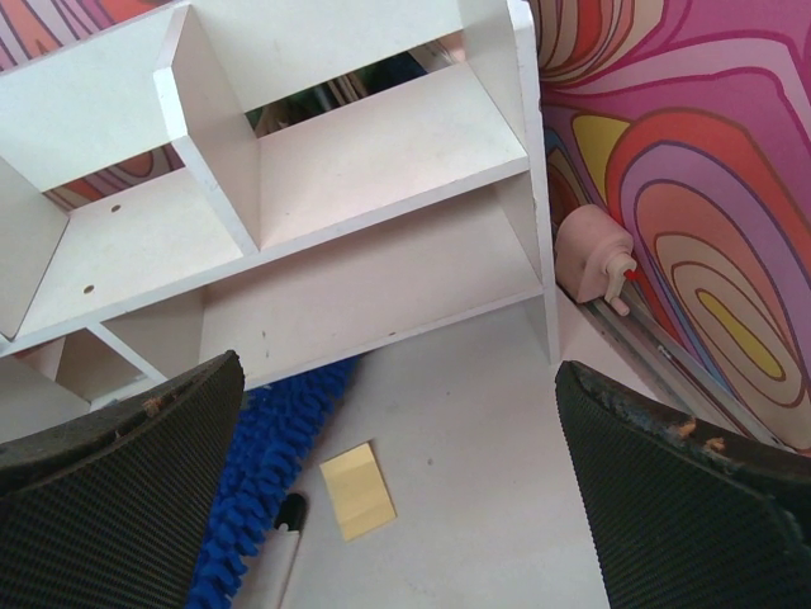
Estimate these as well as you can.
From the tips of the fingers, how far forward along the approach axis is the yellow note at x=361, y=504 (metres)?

0.074 m from the fingertips.

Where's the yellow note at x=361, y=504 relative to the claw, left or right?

Looks like left.

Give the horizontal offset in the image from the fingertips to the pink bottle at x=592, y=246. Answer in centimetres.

My estimate is 18.3 cm to the right.

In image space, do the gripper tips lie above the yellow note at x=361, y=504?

Yes.

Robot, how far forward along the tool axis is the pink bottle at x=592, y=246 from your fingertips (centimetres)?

Looks like 28.0 cm.

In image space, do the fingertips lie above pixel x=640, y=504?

Yes.

